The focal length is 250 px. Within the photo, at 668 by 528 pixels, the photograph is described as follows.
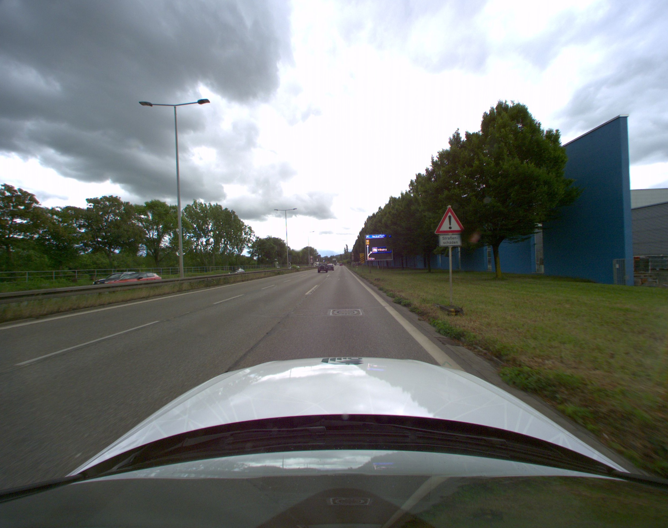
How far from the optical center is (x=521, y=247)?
20.9m

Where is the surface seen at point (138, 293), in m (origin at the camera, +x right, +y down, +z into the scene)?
(-8.97, 1.37, 11.19)

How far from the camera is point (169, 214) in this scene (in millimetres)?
43721

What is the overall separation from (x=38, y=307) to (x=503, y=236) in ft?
70.2

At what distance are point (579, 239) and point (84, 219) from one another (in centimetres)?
5079

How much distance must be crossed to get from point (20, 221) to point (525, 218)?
44382 mm

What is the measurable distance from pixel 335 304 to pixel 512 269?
20232 mm

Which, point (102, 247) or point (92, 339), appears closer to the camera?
point (92, 339)

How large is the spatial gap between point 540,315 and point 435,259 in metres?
36.0

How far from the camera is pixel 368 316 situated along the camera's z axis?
23.7 feet

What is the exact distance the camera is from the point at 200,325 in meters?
6.34

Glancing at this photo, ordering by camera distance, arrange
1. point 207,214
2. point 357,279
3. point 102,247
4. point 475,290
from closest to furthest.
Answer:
point 475,290 → point 357,279 → point 102,247 → point 207,214

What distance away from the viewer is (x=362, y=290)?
563 inches

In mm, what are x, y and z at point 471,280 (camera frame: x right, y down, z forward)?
(8178, 1063, 15422)

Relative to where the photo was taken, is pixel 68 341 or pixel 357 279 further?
pixel 357 279

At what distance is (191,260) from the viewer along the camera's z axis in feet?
205

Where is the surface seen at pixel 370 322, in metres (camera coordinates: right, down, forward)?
(0.81, 1.53, 6.42)

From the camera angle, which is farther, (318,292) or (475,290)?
(318,292)

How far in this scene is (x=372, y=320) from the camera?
22.1ft

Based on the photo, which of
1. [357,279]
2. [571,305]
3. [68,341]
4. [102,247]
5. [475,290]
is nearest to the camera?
[68,341]

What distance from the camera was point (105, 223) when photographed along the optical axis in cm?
3342

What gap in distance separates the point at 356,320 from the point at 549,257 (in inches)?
742

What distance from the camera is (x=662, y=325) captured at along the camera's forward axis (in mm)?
4504
